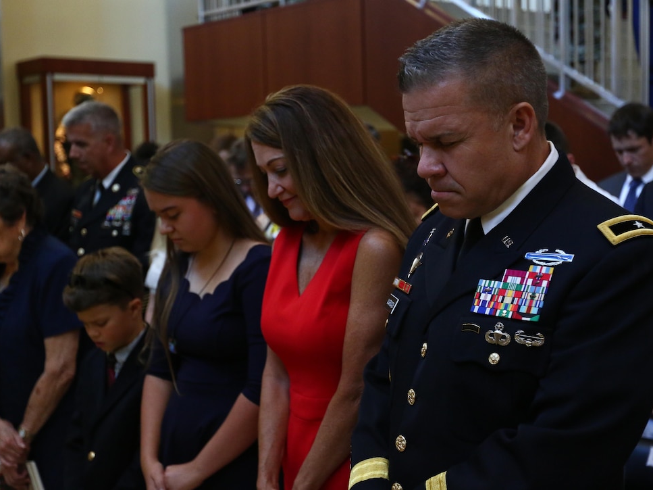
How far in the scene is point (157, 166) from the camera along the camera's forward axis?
101 inches

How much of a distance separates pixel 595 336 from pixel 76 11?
29.7 ft

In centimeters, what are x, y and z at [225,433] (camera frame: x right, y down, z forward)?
(-27, 51, 232)

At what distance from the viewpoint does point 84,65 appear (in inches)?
344

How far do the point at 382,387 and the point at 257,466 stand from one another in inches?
30.7

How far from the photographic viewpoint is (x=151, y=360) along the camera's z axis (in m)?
2.63

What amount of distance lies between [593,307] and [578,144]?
12.3 feet

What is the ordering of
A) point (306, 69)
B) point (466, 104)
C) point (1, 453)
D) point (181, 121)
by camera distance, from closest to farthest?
point (466, 104) < point (1, 453) < point (306, 69) < point (181, 121)

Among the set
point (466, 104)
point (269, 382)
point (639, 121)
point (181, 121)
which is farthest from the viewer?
point (181, 121)

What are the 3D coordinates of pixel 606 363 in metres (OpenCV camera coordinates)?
(0.43, 0.18, 1.32)

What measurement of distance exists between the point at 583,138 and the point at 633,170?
2.06 ft

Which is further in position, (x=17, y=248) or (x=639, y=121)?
(x=639, y=121)

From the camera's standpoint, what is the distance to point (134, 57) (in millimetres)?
9806

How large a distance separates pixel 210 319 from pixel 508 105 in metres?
1.23

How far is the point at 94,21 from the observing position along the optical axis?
9.52m

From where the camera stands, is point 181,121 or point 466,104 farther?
point 181,121

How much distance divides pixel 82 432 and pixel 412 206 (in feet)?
4.70

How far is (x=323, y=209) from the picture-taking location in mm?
2041

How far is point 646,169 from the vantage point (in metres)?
4.27

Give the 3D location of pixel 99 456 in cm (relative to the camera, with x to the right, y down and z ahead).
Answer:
(-71, 66, 268)

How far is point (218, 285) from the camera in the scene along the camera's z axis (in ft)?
8.03

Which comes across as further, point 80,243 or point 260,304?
point 80,243

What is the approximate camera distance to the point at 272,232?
13.1ft
